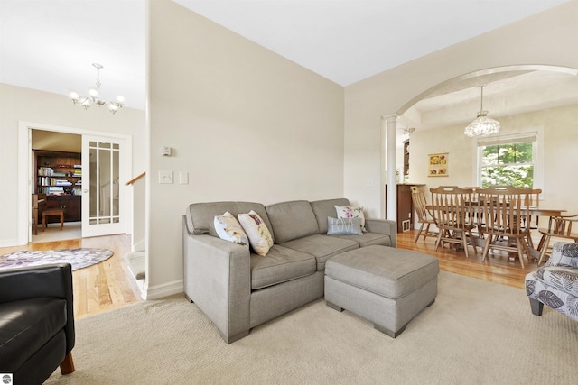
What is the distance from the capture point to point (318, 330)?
1655 mm

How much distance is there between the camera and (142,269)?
8.48ft

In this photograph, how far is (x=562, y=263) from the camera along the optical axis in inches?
72.7

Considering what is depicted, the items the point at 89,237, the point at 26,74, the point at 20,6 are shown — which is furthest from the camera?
the point at 89,237

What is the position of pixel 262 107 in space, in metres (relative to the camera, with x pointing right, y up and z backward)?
(-0.33, 1.04, -2.93)

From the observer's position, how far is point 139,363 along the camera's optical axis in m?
1.34

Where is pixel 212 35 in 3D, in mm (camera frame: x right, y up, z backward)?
(-799, 1646, -2494)

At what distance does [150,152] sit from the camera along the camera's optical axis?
2090mm

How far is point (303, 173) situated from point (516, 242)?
9.84 feet

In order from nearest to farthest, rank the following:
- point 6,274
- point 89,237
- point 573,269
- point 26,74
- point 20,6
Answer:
point 6,274, point 573,269, point 20,6, point 26,74, point 89,237

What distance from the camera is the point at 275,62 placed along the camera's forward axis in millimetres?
3086

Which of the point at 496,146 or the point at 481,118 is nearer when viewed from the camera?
the point at 481,118

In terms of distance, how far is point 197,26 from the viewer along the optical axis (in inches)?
94.0

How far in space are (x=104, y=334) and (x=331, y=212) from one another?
2.54 metres

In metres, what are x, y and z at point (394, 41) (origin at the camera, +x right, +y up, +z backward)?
(1.26, 1.82, -2.86)

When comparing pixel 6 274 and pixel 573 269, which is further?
pixel 573 269

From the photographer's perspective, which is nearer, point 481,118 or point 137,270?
point 137,270

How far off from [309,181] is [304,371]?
8.15ft

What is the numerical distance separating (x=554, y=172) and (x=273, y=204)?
17.8 feet

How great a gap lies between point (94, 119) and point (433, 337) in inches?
239

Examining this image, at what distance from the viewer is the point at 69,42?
2.86 metres

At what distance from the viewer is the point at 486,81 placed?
149 inches

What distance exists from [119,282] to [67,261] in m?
1.34
